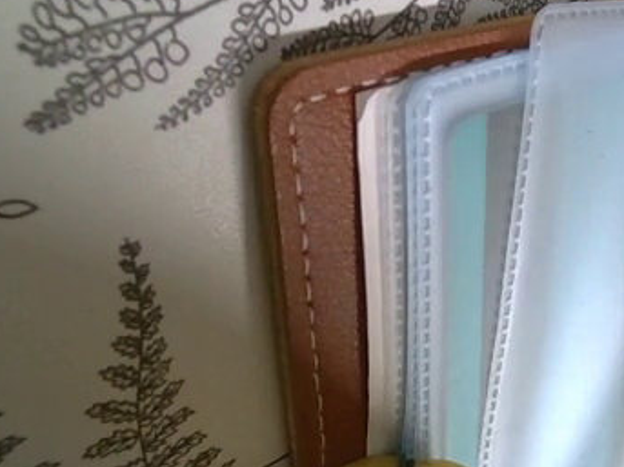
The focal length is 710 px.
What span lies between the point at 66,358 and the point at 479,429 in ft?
0.185

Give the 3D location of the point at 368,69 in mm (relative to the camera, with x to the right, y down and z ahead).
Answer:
(6, -16, 68)

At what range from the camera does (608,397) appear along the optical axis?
0.368 ft

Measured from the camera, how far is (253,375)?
78 mm

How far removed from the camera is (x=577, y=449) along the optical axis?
0.113 meters

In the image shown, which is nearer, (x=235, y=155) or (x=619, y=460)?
(x=235, y=155)

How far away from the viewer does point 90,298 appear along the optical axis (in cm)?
6.4

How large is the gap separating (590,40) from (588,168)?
0.055 feet

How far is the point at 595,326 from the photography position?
103mm

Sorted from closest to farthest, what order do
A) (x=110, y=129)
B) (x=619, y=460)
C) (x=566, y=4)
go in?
(x=110, y=129) → (x=566, y=4) → (x=619, y=460)

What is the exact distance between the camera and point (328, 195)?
71mm

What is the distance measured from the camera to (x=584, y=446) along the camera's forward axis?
114 millimetres

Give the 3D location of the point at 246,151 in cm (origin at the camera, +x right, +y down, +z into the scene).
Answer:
(-0.6, -0.8, 6.8)

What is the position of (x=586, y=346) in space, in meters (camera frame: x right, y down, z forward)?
(0.041, 0.017, 0.103)

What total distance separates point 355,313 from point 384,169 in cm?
1.7

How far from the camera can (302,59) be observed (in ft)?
0.221

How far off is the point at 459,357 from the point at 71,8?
5.8 cm

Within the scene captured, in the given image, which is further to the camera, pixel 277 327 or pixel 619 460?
pixel 619 460

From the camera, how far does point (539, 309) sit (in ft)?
0.307

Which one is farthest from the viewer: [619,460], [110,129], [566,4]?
[619,460]

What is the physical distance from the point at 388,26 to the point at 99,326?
40mm

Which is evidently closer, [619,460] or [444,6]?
[444,6]
